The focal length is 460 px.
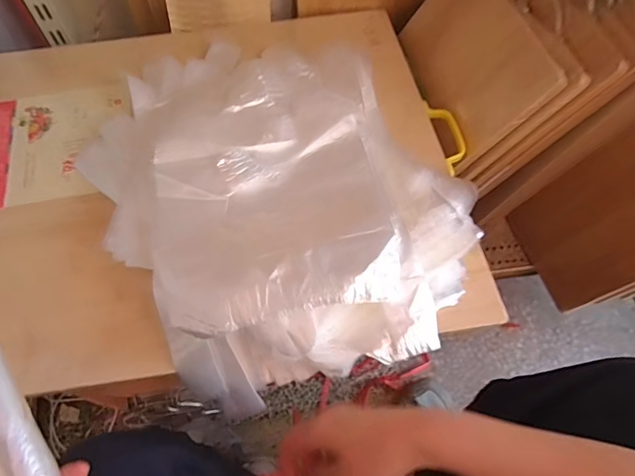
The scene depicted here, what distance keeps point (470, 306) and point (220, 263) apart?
0.285 metres

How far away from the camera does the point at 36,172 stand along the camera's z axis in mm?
552

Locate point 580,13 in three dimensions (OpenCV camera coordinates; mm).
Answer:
(299, -258, 542)

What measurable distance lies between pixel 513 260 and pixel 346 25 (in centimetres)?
46.1

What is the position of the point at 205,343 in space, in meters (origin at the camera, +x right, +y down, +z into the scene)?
(-0.112, 0.104, 0.446)

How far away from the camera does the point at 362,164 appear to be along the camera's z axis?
1.619 feet

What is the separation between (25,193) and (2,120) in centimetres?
12.9

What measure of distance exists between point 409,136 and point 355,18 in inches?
9.25

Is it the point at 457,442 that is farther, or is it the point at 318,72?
the point at 318,72

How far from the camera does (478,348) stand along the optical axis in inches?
34.86

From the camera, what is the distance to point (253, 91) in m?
0.530

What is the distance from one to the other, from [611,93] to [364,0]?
369mm

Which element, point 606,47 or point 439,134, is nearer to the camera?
point 606,47

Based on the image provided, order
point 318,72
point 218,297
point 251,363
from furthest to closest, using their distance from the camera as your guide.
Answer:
point 318,72 > point 251,363 > point 218,297

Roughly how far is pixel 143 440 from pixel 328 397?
44.7 centimetres

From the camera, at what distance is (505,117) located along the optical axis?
0.595 meters

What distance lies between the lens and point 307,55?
608 mm

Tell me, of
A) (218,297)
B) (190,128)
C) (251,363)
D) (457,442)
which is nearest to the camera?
(457,442)

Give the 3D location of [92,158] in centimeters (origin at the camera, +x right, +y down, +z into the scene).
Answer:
(-29.0, -10.2, 55.8)

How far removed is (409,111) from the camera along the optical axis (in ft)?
2.051

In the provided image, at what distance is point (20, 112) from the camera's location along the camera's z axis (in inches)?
23.17

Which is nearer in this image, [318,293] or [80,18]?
[318,293]

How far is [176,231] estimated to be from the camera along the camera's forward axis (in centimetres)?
46.1
